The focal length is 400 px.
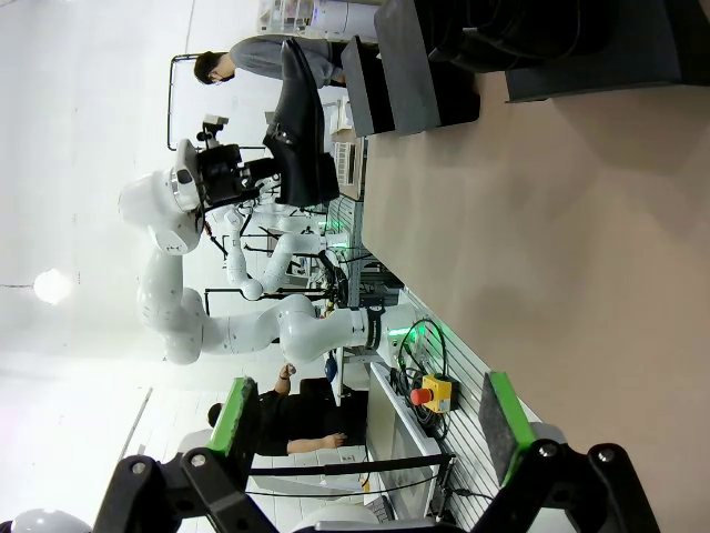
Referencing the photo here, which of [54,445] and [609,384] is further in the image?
[54,445]

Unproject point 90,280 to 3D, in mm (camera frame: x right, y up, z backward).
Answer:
(-3208, -78, -4120)

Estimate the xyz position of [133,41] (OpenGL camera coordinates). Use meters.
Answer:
(-2.671, 2.786, -3.728)

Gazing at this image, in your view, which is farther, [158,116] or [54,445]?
[158,116]

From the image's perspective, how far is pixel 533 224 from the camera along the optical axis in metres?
0.430

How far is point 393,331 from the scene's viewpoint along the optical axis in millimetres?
1126

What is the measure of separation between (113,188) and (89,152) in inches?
22.11

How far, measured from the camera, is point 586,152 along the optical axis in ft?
1.105

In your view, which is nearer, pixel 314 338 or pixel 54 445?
pixel 314 338

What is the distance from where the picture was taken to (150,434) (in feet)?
9.298

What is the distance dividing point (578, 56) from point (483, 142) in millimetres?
283

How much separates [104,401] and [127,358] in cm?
81.2

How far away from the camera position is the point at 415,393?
0.891 meters

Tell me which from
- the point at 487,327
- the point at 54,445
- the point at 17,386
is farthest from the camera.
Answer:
the point at 17,386

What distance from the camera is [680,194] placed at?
0.232 m

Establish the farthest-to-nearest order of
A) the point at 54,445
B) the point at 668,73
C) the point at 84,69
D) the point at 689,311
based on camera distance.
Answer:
1. the point at 84,69
2. the point at 54,445
3. the point at 689,311
4. the point at 668,73

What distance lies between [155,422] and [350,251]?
2.345 metres

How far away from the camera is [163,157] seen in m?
4.141

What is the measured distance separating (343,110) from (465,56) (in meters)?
2.115

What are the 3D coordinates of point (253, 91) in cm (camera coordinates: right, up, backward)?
(-104.8, 186.0, -372.9)

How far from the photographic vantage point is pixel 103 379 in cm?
341.1

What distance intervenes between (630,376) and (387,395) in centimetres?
100.3

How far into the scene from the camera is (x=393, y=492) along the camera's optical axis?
3.660ft
